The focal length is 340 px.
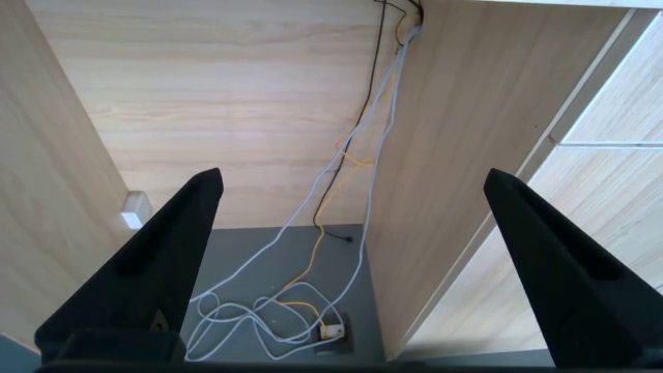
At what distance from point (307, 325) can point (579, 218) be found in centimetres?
74.0

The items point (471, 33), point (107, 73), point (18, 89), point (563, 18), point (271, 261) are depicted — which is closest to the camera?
point (563, 18)

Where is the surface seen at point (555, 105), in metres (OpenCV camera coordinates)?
(0.220, -0.091, 0.349)

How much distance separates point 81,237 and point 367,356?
747 mm

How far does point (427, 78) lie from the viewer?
0.648m

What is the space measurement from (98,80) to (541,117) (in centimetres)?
81.8

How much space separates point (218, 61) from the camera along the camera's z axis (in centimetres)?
73.4

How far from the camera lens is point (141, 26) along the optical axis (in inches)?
26.37

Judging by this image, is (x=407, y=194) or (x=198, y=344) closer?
(x=407, y=194)

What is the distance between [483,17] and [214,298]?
36.51 inches

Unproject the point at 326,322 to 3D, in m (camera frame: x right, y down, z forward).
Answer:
(-0.017, 0.352, 0.989)

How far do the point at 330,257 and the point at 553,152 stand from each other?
0.816 metres

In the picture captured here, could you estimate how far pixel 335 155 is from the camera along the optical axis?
95.6 cm

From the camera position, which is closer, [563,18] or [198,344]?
[563,18]

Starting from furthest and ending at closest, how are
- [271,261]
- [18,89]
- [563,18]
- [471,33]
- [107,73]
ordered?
1. [271,261]
2. [107,73]
3. [18,89]
4. [471,33]
5. [563,18]

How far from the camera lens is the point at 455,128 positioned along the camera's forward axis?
54.9 cm

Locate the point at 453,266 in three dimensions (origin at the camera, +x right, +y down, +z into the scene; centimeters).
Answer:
(19.2, 11.1, 56.5)

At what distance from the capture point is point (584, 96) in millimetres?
314

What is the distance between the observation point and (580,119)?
32.0cm

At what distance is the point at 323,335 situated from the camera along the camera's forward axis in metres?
0.966

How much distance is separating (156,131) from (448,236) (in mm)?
705

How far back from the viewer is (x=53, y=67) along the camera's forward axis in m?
0.688

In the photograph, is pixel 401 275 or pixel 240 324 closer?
pixel 401 275
